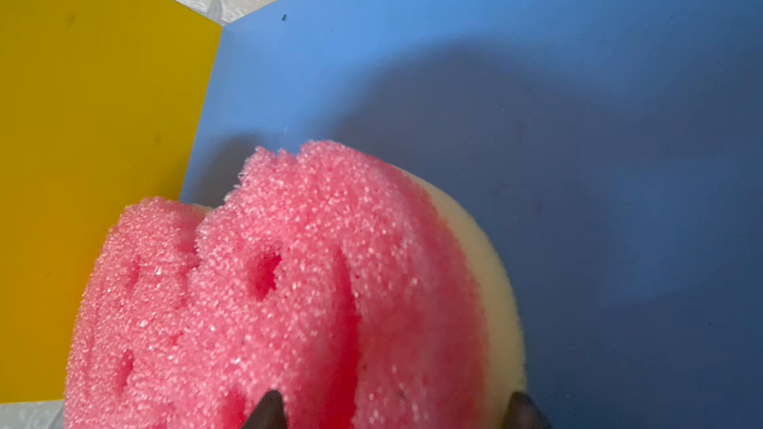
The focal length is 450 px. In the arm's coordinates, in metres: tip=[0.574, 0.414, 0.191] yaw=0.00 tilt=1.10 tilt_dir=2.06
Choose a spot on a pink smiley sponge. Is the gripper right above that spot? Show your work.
Pink smiley sponge: pixel (331, 291)
Where the gripper would land: (382, 411)
Error right in the picture ≈ -0.008 m
Error up in the picture ≈ 0.023 m
Picture right, in the arm's axes = (cos(yaw), sin(yaw)) = (cos(0.00), sin(0.00)) = (1.000, 0.000)
Picture up, in the arm's axes = (-sin(yaw), cos(yaw)) = (0.000, 1.000)
Move = error right × picture right + error up × picture up = -0.008 × (1.000, 0.000) + 0.023 × (0.000, 1.000) = (-0.008, 0.023) m
Goal = tip + move = (0.574, 0.414) + (-0.008, 0.023) = (0.566, 0.437) m
Distance to move = √((-0.008)² + 0.023²) = 0.024 m
Lined up (within 0.02 m)? 0.024 ≥ 0.02, so no
